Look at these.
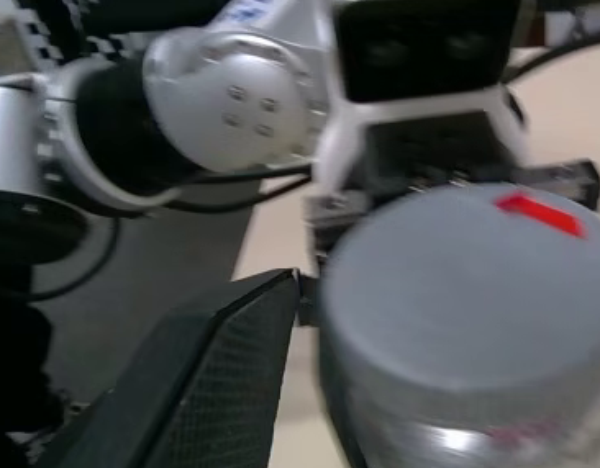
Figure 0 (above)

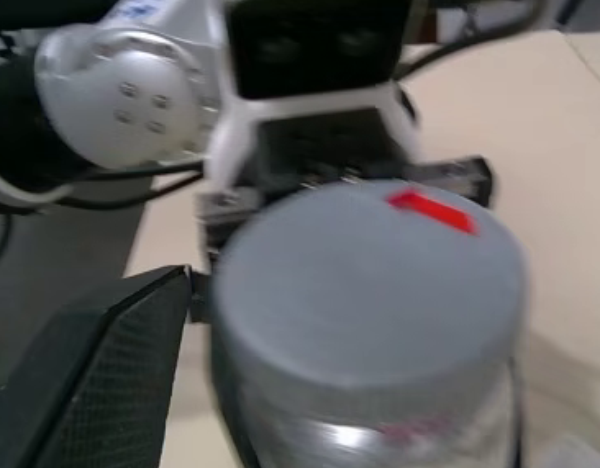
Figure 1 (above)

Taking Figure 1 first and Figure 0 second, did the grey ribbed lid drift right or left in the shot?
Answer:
right
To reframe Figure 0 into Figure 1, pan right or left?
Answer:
right
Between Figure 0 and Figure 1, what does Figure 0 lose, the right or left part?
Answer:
right
